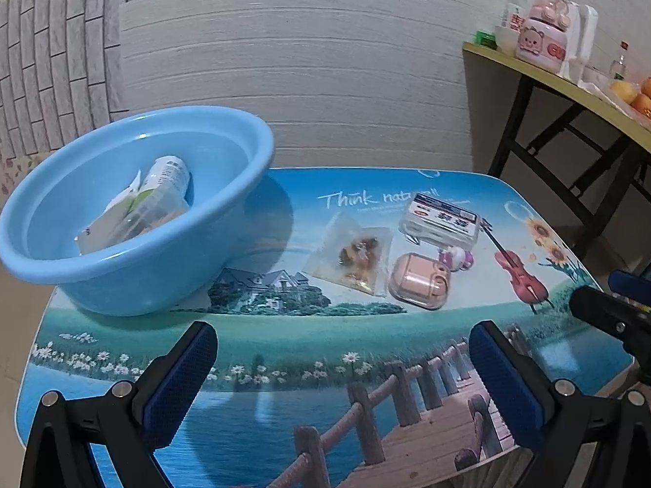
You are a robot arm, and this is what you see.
Operator: For the log: distance between the little pink toy at (457,257) and the pink case at (420,279)?
Robot: 5.6 cm
Operator: Tell me the width of the pink case in the real world.
Robot: 4.7 cm
Operator: Can you tell me whether the basin or the pink case is closer to the camera?
Robot: the pink case
